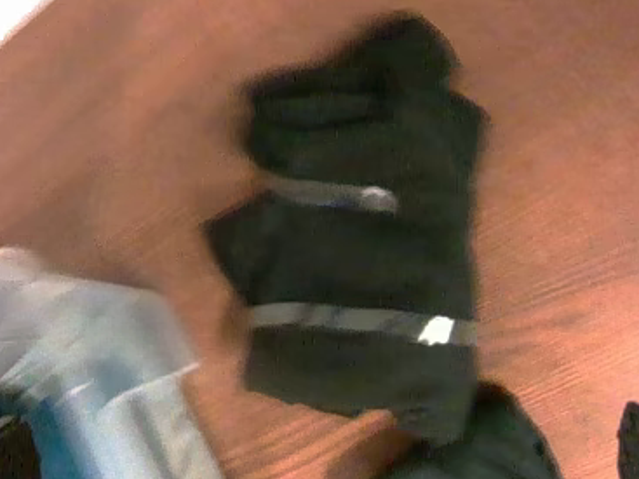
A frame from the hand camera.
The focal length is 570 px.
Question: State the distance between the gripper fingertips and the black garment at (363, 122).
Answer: About 23 centimetres from the black garment at (363, 122).

